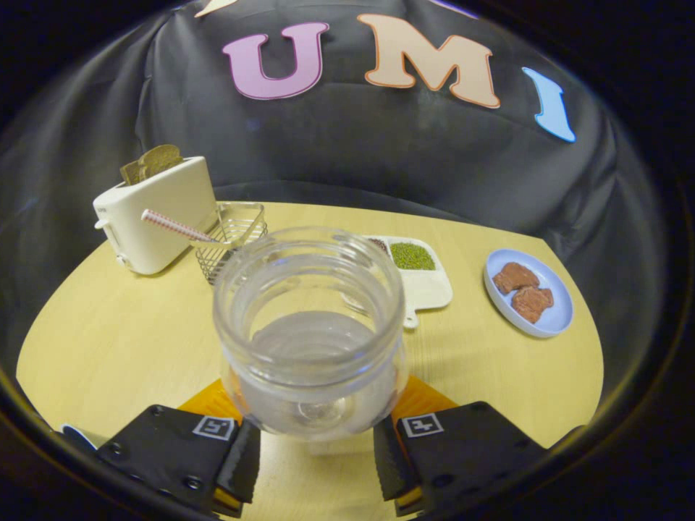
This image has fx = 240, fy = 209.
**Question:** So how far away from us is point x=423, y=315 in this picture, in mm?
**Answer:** 278 mm

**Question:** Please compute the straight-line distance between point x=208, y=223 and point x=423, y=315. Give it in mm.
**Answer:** 437 mm

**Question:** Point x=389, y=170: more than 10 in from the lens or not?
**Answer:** Yes

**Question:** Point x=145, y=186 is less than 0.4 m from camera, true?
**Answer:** Yes

